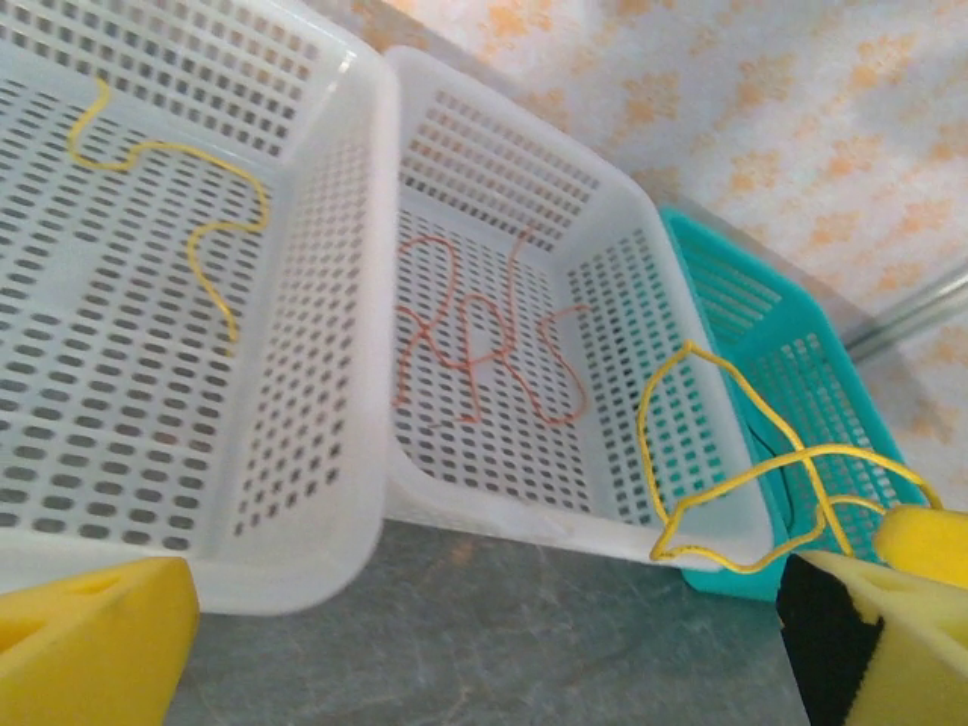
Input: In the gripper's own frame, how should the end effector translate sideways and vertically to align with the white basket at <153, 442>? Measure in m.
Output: It's 0.153m left and 0.079m down.
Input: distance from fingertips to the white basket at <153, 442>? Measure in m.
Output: The gap is 0.234m.
